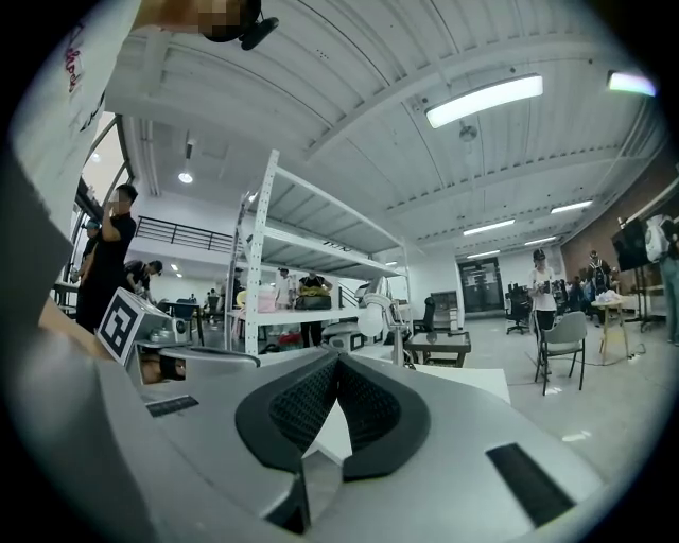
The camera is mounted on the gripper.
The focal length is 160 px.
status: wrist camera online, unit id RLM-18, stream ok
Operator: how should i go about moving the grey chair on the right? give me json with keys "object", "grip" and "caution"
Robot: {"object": "grey chair", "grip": "hold it firmly by the backrest or armrests", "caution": "lift it rather than dragging it, and watch for people nearby"}
Operator: Depth estimate for the surface at <285, 340>, please.
Robot: 165 centimetres
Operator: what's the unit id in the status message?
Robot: the unit id is RLM-18.
Operator: the surface at <454, 227> vs the lamp at pixel <376, 318>, which is further away
Robot: the surface at <454, 227>
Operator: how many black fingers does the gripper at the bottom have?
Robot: it has two black fingers.
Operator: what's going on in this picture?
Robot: it's a fisheye view from a gripper in a big, bright indoor workspace, with metal shelving in the middle and people, chairs and tables around the room.
Operator: Kindly provide the distance between the lamp at pixel <376, 318> and the surface at <337, 273>.
Robot: 151 centimetres
Operator: Is the surface at <337, 273> out past 100 centimetres from the camera? Answer yes or no.
Robot: yes
